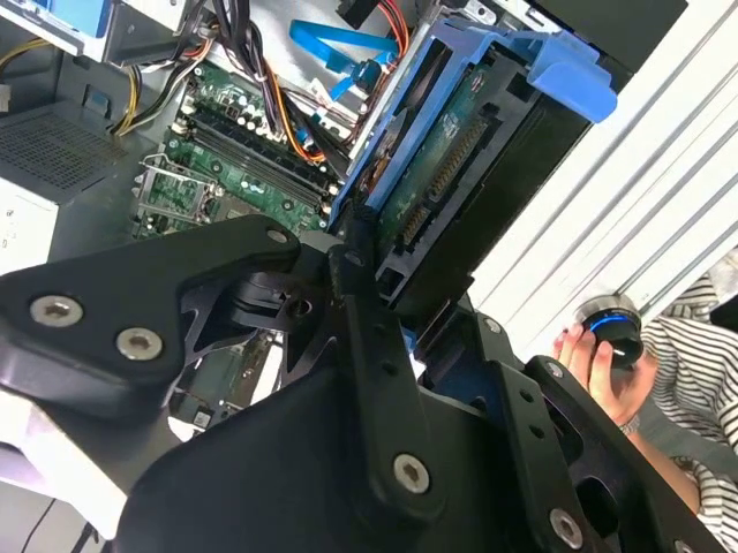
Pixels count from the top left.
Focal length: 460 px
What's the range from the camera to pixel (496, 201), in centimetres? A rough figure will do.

I'd estimate 11 cm.

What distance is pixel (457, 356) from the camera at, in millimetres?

Maybe 122 mm.

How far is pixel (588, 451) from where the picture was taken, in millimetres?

Its depth is about 98 mm.

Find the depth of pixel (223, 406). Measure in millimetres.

I'd estimate 427 mm.

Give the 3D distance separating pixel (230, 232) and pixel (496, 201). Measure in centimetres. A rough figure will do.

~6 cm

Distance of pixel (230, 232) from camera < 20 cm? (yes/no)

yes

